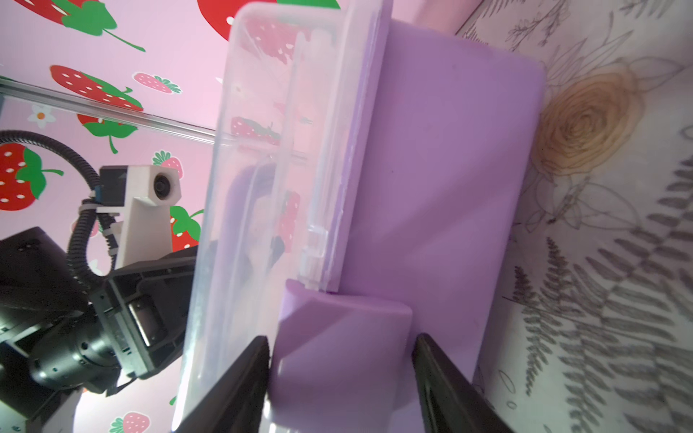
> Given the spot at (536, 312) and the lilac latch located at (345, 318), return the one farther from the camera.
the spot at (536, 312)
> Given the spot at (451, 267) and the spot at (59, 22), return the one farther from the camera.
the spot at (59, 22)
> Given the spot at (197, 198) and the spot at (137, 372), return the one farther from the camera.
the spot at (197, 198)
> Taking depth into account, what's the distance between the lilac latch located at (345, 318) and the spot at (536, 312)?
85mm
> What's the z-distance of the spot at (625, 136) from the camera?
84mm
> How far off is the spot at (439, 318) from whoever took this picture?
90mm
